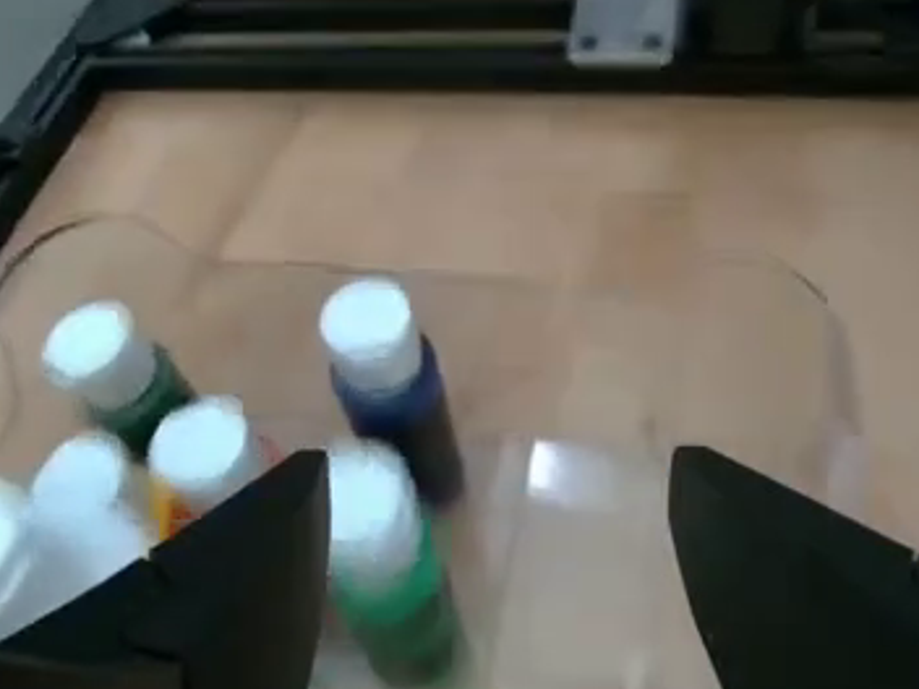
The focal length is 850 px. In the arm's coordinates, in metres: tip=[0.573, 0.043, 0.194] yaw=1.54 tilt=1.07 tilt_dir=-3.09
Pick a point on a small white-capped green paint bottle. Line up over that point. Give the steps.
Small white-capped green paint bottle: pixel (390, 562)
Spot straight below the gripper: below the image
Error right in the image ≈ -0.033 m
Error up in the image ≈ 0.037 m
Image right, in the arm's axes = (cos(yaw), sin(yaw)) = (cos(1.54), sin(1.54)) = (0.031, 1.000)
Image up, in the arm's axes = (-sin(yaw), cos(yaw)) = (-1.000, 0.031)
Move = error right × image right + error up × image up = -0.033 × (0.031, 1.000) + 0.037 × (-1.000, 0.031) = (-0.038, -0.032) m
New position = tip + move = (0.573, 0.043) + (-0.038, -0.032) = (0.535, 0.011) m
Distance to move = √((-0.038)² + (-0.032)²) = 0.050 m
Lined up already (within 0.02 m)? 0.050 ≥ 0.02, so no
